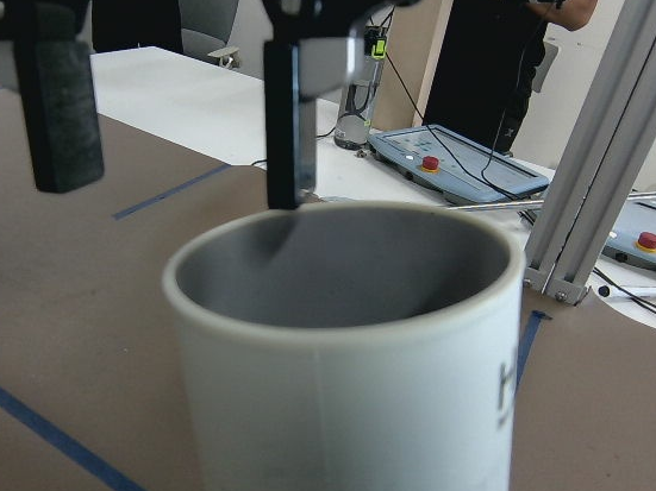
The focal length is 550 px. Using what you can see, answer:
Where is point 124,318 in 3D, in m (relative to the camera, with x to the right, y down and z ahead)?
(-0.160, 0.057, 0.429)

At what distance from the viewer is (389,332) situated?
0.350ft

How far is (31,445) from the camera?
1.056ft

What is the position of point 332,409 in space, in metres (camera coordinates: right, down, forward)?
(0.001, 0.033, 0.110)

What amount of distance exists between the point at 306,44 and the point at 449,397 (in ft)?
0.27

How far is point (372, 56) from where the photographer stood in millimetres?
1008

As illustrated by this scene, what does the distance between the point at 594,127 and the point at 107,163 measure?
0.52 m

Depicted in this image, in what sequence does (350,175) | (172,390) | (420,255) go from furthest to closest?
1. (350,175)
2. (172,390)
3. (420,255)

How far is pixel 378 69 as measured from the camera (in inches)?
40.62

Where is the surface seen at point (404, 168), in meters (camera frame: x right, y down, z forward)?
(0.139, -0.141, 1.006)

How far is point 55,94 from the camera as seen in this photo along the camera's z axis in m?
0.13

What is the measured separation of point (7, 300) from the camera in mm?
423

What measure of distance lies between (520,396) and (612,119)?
23.5 centimetres

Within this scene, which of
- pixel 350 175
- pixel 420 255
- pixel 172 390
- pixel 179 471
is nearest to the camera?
pixel 420 255

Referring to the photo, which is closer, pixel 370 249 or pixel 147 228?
pixel 370 249

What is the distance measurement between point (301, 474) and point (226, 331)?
3.5 cm

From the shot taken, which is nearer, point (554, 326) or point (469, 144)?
point (554, 326)

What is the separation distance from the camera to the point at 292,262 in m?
0.15

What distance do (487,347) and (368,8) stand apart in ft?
0.25

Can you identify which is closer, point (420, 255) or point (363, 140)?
point (420, 255)

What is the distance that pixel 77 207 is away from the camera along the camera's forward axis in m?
0.56

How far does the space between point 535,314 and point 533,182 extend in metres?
0.55

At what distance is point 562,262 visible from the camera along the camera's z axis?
1.715 ft
